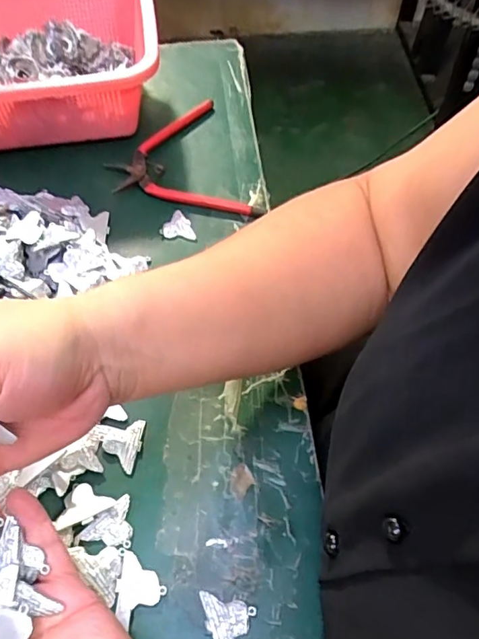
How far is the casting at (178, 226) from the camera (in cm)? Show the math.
Opposite edges: (160, 232), (195, 233)
True span across the view ≈ 3.0 cm
Apparent span = √((195 − 160)² + (233 − 232)²) = 35 px
Focal length ≈ 520 px
Distance = focal length × true span / apparent span = 520 × 3.0 / 35 = 44.6 cm
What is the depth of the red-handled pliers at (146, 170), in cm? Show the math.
Opposite edges: (201, 103), (255, 219)
True span across the view ≈ 11.7 cm
Apparent span = √((255 − 201)² + (219 − 103)²) = 128 px
Distance = focal length × true span / apparent span = 520 × 11.7 / 128 = 47.5 cm
